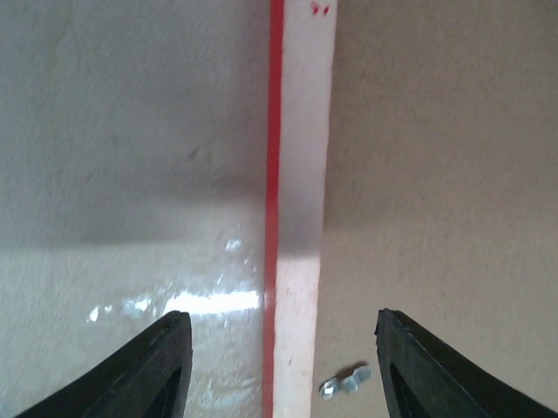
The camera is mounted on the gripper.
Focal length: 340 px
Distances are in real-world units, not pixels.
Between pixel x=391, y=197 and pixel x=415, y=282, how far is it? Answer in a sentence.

The 3D distance between pixel x=415, y=282 and pixel x=391, y=197 comes to 1.6 inches.

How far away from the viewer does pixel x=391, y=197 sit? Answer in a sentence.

Measured from the camera, pixel x=391, y=197 is 5.0 inches away.

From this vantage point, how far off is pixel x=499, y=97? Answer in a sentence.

The distance from the camera to pixel x=499, y=97 is 4.9 inches.

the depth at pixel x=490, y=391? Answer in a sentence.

The camera's distance to pixel x=490, y=391 comes out to 2.1 inches.

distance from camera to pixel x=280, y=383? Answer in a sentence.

Looking through the camera, pixel x=280, y=383 is about 5.1 inches away.

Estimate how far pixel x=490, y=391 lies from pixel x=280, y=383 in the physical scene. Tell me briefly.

Straight-line distance, pixel x=280, y=383 to pixel x=490, y=391: 3.6 inches.

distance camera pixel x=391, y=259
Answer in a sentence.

The estimated depth of pixel x=391, y=259 from the camera is 5.3 inches.

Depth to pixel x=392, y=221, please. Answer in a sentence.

Pixel x=392, y=221 has a depth from the camera of 5.1 inches.

